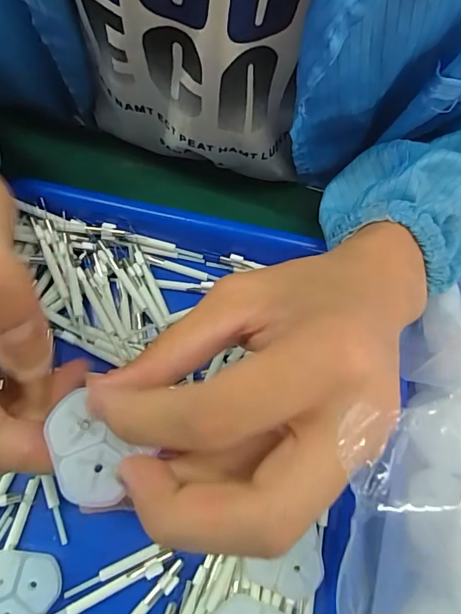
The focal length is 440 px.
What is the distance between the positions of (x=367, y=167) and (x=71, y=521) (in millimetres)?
244

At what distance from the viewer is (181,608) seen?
215 mm

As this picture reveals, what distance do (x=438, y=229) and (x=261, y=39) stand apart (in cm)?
12.3

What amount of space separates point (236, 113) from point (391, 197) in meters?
0.092

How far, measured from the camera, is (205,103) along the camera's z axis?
22.9 centimetres

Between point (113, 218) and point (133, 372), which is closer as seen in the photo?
point (133, 372)

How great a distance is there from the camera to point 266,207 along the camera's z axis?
32.1cm

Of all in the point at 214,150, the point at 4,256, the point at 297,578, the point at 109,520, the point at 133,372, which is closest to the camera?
the point at 4,256

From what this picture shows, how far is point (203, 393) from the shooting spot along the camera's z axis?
126 mm

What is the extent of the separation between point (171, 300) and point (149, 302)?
0.045 ft

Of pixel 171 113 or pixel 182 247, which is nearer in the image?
pixel 171 113

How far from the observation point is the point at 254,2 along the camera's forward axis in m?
0.183

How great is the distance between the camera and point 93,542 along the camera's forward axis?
0.227 metres

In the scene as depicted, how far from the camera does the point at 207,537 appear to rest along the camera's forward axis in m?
0.116

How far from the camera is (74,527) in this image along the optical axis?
0.229 m

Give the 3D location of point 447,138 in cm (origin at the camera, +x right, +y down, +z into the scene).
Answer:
(12.3, -9.5, 24.3)

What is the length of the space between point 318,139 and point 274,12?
0.284 feet

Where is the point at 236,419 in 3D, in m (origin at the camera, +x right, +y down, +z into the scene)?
(0.002, 0.030, 0.121)

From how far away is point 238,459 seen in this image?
0.489 ft

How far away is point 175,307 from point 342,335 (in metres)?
0.153

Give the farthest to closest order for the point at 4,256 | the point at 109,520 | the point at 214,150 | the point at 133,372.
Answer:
the point at 214,150 → the point at 109,520 → the point at 133,372 → the point at 4,256

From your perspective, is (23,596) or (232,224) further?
(232,224)

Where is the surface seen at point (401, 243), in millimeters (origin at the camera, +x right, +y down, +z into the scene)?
(83, -31, 211)
